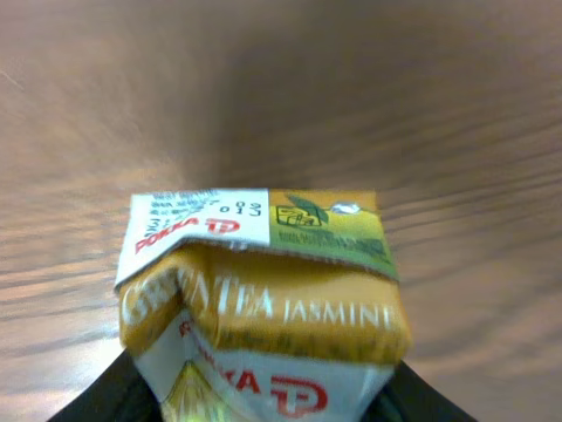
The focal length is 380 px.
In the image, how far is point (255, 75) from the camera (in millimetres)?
180

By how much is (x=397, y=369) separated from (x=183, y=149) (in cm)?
13.9

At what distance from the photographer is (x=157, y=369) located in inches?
2.30

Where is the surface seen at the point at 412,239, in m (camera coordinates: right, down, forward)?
(0.063, 0.014, 0.190)

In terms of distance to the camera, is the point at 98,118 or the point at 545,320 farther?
the point at 545,320

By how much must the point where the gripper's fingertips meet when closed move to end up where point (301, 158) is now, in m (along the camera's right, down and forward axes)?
(0.018, -0.059, 0.088)

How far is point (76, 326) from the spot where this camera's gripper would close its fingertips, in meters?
0.120

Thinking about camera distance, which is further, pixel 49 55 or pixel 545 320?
pixel 545 320

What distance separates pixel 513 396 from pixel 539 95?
14.9 cm

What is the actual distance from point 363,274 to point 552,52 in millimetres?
203

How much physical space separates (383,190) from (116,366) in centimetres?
14.9

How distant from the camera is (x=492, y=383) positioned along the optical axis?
0.196m

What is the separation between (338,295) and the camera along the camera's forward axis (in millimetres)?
55

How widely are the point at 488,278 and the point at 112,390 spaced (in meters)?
0.186

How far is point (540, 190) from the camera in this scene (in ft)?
0.645

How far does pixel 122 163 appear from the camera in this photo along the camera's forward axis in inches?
6.82

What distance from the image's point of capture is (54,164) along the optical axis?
17.0 centimetres

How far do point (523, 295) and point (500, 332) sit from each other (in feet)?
0.070

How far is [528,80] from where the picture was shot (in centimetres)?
19.5

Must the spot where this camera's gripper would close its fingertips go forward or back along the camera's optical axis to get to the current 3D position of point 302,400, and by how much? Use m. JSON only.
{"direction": "back", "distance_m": 0.038}

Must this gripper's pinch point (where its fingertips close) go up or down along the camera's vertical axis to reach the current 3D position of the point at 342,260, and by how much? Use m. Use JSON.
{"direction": "up", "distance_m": 0.027}

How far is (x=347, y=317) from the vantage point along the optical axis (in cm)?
5.4

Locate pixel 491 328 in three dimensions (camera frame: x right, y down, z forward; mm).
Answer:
(103, 58, 195)

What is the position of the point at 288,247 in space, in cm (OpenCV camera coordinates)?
(0.1, 0.5, 5.6)

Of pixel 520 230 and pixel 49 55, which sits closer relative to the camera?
pixel 49 55
